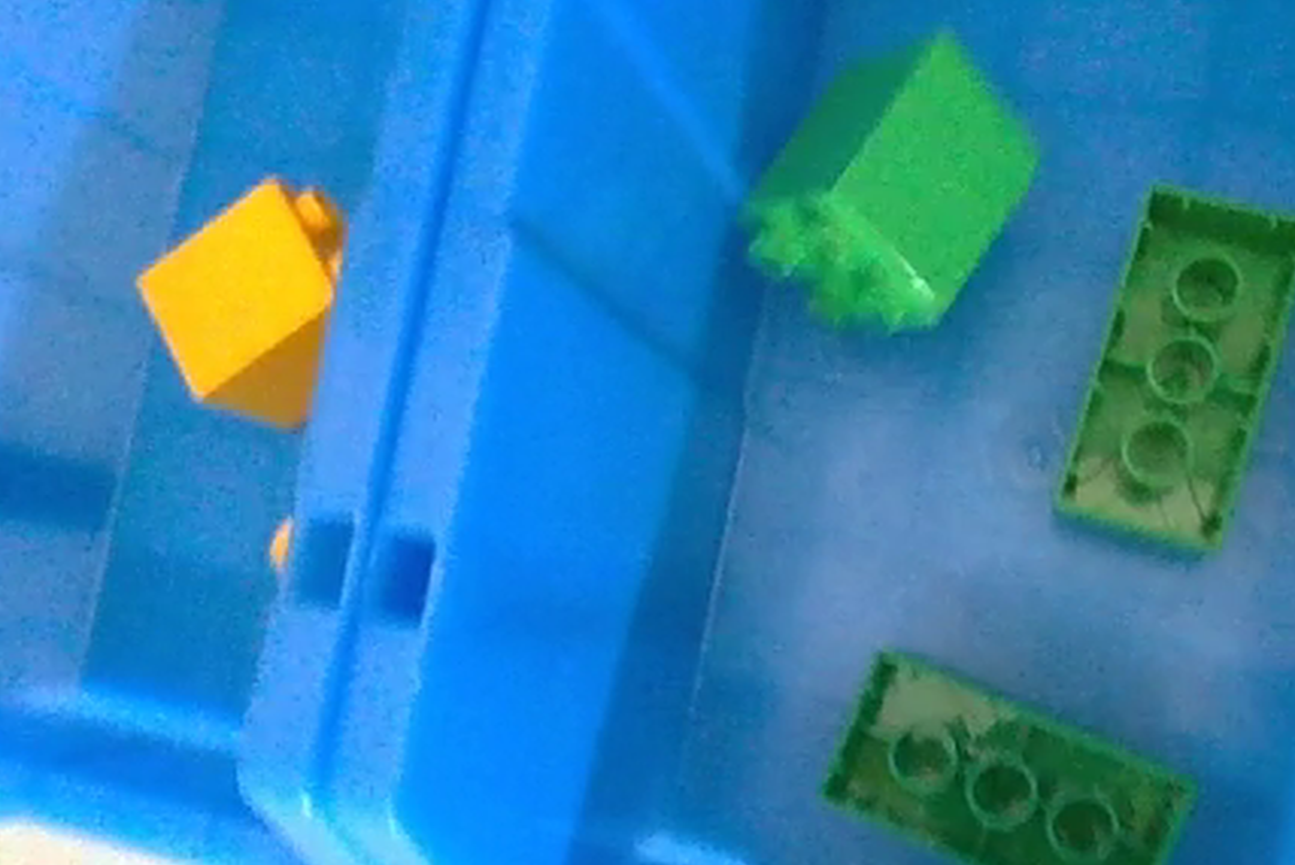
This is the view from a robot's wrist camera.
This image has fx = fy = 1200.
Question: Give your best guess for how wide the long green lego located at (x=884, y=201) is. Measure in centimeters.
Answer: About 4.4 cm across.

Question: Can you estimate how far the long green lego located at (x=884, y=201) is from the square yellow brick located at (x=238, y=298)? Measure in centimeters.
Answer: Just about 13.5 cm.

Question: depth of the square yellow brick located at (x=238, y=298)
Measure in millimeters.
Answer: About 244 mm from the camera.

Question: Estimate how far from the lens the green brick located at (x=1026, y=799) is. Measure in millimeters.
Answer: It's about 225 mm away.

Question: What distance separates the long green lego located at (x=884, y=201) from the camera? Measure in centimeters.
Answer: 21.6 cm.

